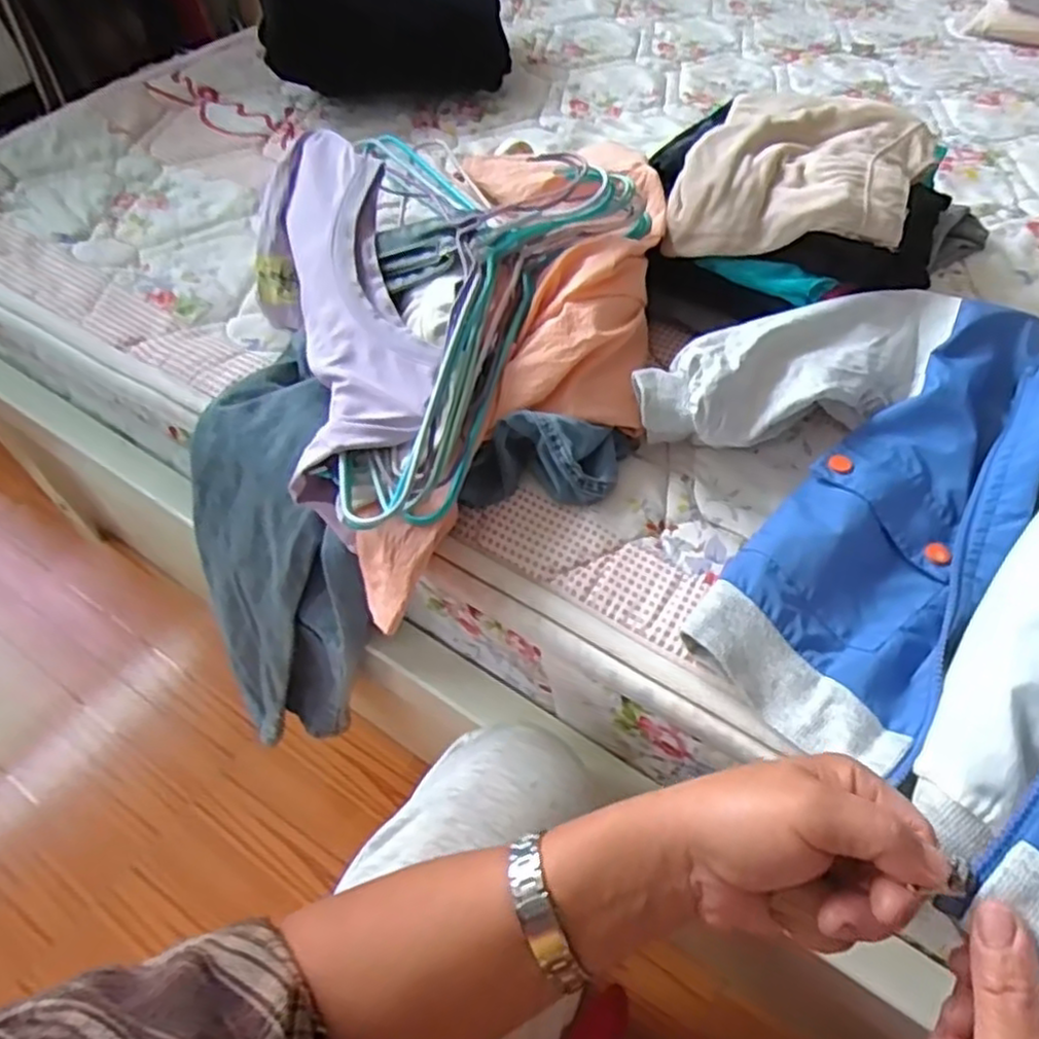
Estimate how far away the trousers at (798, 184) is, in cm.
59.9
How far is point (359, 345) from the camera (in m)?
0.471
